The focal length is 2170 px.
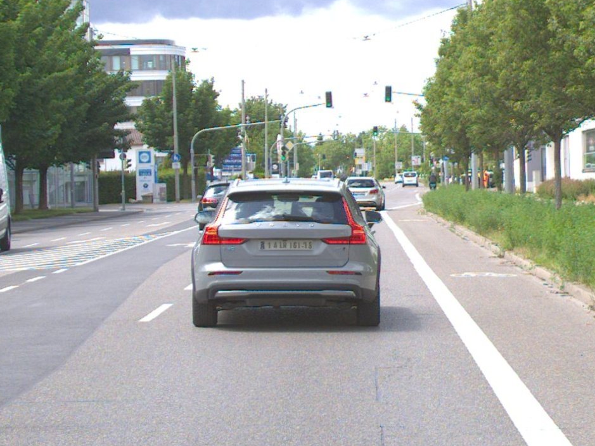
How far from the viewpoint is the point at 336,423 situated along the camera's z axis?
13298 millimetres

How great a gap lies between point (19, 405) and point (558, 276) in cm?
1775

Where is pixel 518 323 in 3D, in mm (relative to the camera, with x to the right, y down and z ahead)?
(2304, 1041, 22608)

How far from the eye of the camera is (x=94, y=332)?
21.5 m

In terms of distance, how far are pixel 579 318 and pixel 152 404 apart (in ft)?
31.6

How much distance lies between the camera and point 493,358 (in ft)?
59.7

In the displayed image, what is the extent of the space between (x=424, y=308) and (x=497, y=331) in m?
3.89

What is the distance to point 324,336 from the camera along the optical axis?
67.1ft

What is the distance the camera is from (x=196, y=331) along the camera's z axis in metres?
21.3

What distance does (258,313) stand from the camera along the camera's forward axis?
21.0 meters

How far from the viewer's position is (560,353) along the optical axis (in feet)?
61.3

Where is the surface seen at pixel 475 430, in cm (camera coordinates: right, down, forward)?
(107, 123, 1299)

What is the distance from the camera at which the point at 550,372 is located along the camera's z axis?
16782 millimetres

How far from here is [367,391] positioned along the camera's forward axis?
1530 cm

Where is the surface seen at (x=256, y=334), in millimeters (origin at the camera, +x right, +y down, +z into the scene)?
(-387, 1061, 20877)
